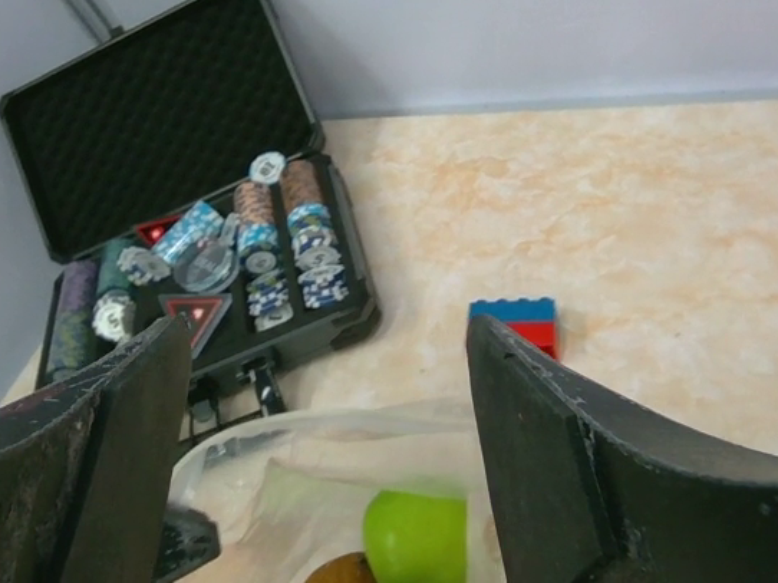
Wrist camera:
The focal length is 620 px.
Q1. whats the distance gripper tips -> the green round fruit at (415, 546)
(A) 26cm (B) 43cm
A1. (A) 26cm

